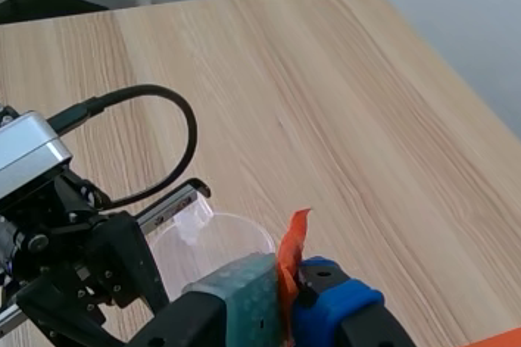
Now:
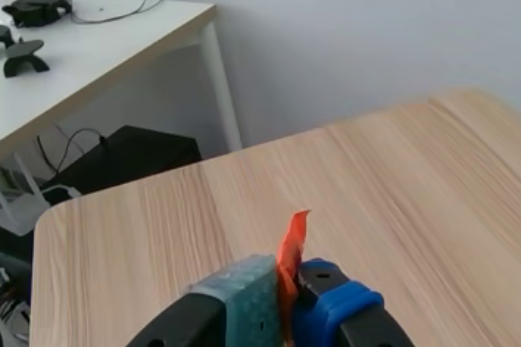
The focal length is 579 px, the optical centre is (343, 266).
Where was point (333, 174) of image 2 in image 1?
[231, 34]
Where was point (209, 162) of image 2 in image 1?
[122, 11]
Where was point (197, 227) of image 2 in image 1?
[108, 61]
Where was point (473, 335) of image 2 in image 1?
[324, 158]
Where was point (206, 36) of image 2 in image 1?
out of view
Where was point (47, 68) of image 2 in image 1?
out of view
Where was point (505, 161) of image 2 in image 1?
[375, 41]
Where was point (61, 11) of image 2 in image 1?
out of view
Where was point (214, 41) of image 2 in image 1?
out of view
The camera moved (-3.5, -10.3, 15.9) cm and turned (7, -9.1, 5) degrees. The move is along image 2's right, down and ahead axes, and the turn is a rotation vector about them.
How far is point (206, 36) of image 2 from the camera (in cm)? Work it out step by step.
Match in image 1: out of view, so can't triangulate
Depth by eye: about 113.3 cm
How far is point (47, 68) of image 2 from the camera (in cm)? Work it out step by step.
Match in image 1: out of view, so can't triangulate
Depth by eye: about 97.9 cm
